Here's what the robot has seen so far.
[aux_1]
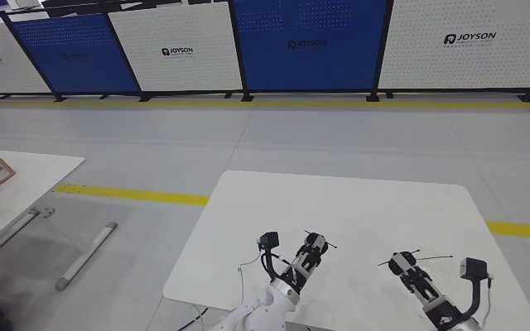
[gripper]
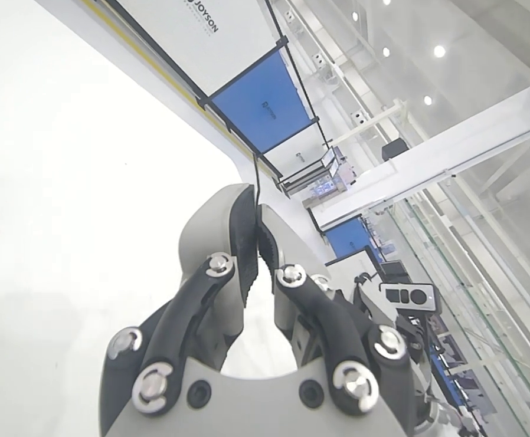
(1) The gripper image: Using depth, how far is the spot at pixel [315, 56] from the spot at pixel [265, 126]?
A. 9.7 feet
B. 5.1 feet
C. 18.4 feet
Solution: A
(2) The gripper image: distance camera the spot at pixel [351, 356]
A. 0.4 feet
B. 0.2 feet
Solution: B
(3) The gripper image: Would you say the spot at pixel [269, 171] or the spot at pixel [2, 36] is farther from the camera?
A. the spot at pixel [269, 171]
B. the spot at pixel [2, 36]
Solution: A
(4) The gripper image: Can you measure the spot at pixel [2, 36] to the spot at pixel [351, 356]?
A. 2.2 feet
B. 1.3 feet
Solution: B
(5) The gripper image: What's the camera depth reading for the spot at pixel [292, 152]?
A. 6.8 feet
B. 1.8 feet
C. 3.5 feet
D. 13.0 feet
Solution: D
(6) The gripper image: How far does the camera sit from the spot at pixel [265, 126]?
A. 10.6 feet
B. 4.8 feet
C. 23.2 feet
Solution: A
